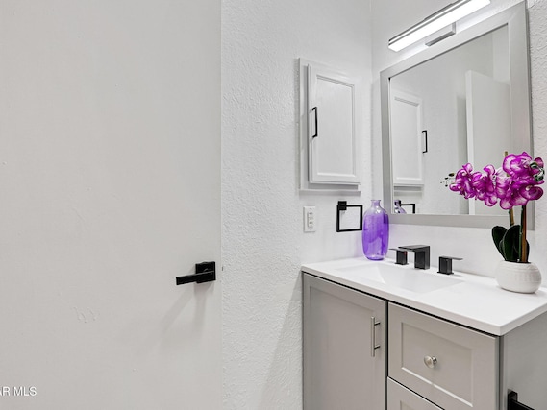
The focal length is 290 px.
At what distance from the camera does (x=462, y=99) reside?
4.08 ft

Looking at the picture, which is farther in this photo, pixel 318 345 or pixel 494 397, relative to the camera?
pixel 318 345

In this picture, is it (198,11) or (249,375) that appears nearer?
(198,11)

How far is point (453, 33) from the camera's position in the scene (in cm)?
126

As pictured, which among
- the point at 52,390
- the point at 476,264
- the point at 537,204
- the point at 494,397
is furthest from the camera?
the point at 476,264

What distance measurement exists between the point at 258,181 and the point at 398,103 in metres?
0.88

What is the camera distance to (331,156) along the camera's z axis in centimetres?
145

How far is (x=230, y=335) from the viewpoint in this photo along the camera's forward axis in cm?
120

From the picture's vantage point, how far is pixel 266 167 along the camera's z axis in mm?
1304

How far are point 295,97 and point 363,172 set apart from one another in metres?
0.58

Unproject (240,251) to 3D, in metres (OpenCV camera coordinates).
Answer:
(-0.14, 0.20, 1.23)

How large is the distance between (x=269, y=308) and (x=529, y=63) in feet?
4.55

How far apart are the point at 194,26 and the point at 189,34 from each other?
0.04 meters

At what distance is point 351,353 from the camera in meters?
1.09

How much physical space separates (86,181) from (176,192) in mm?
259

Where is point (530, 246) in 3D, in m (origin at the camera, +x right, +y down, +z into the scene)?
(0.93, 0.15, 1.02)

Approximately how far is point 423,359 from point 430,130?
1.04 meters

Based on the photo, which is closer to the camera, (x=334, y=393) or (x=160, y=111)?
(x=160, y=111)

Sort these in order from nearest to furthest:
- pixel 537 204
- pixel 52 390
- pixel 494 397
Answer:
pixel 494 397 < pixel 52 390 < pixel 537 204

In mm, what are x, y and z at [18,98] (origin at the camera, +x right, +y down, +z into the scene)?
(-675, -283, 767)

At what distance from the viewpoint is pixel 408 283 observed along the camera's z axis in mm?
1270

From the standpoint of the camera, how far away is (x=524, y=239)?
36.7 inches

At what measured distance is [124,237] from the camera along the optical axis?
2.96 feet
